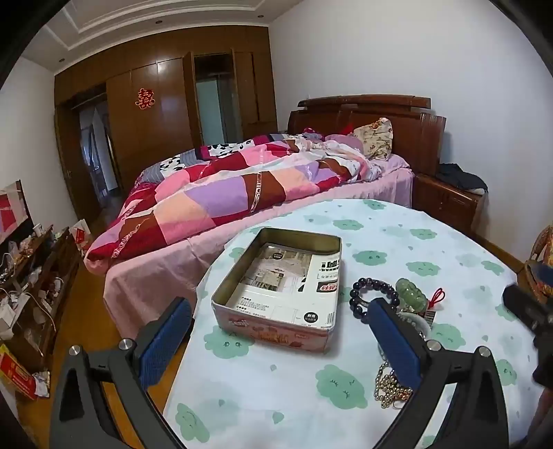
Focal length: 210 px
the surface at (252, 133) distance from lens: 310.5 cm.
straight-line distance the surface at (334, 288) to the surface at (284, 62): 351.6 cm.
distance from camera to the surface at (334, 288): 31.1 cm.
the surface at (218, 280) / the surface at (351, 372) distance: 24.9 cm.
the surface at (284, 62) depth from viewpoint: 245.3 cm.
